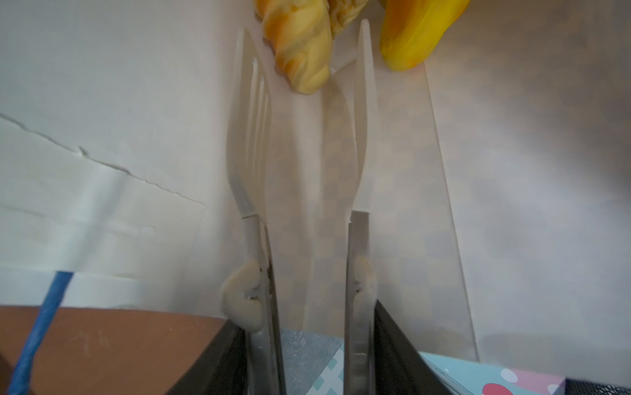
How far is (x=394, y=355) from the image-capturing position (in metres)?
0.067

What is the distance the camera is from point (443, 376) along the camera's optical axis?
573mm

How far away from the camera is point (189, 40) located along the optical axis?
0.096 metres

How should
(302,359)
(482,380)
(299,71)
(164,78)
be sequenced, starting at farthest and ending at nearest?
(482,380) > (302,359) > (299,71) > (164,78)

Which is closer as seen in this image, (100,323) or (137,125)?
(137,125)

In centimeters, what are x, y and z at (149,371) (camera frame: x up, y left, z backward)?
(-15.1, 14.2, -19.5)

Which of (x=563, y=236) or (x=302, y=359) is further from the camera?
(x=302, y=359)

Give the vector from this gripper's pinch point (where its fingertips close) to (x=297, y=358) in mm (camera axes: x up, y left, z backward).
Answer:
(-256, 23, -334)

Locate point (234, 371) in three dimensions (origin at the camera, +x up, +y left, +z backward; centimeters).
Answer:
(-5.6, 2.5, -7.3)

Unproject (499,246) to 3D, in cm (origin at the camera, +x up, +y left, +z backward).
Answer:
(-1.9, -6.8, -8.0)

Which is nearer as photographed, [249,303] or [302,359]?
[249,303]

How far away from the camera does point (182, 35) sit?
0.094 m

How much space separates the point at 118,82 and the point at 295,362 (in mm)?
490

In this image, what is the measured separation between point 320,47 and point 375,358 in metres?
0.152

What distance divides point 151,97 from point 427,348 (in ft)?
0.435

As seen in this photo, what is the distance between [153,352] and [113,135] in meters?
0.195

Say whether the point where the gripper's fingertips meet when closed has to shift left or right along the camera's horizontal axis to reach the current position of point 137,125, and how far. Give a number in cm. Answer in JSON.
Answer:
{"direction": "left", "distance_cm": 6.4}

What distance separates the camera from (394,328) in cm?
7.5

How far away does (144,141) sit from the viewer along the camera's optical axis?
84mm

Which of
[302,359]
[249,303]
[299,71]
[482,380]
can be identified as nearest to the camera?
[249,303]

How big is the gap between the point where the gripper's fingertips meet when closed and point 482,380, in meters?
0.692

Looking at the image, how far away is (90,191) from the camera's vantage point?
82 mm

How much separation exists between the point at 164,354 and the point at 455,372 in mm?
684

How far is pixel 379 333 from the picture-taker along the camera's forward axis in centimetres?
7.8

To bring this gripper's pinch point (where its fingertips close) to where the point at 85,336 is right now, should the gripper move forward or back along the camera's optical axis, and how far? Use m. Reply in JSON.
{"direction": "forward", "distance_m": 0.058}

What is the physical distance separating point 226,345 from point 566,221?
0.134 metres

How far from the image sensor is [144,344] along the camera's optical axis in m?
0.185
